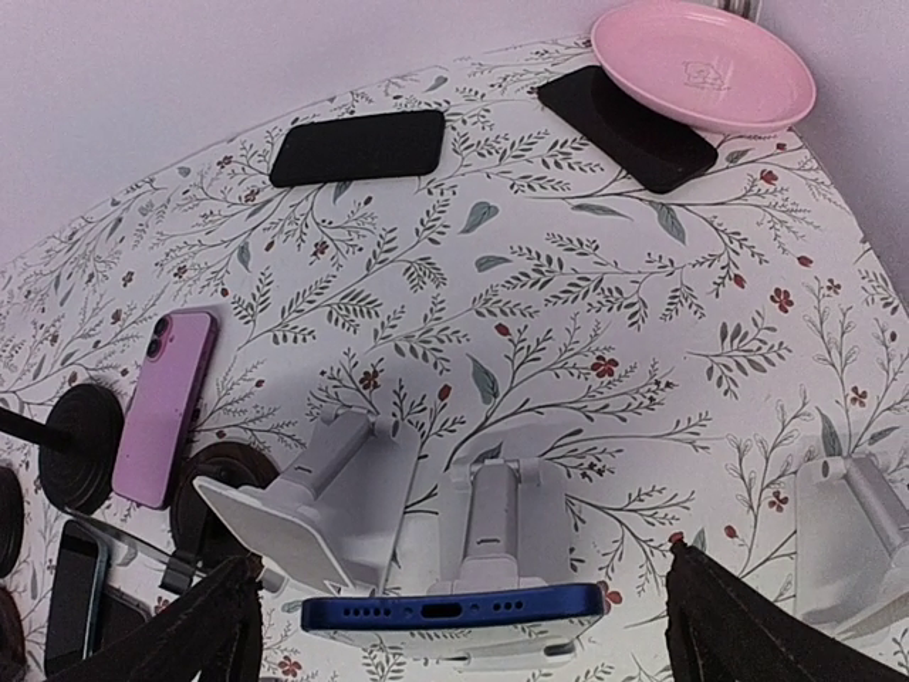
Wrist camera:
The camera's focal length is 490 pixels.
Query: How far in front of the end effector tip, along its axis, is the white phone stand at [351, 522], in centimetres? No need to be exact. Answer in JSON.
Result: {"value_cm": 12}
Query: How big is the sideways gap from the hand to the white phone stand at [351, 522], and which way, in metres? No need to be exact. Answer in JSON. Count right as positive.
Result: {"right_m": -0.06}
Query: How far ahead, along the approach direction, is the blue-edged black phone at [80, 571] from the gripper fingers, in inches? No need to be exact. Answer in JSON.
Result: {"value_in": 4}
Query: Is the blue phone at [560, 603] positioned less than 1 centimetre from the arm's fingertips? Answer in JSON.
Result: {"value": false}
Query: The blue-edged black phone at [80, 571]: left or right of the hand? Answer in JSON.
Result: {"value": "left"}
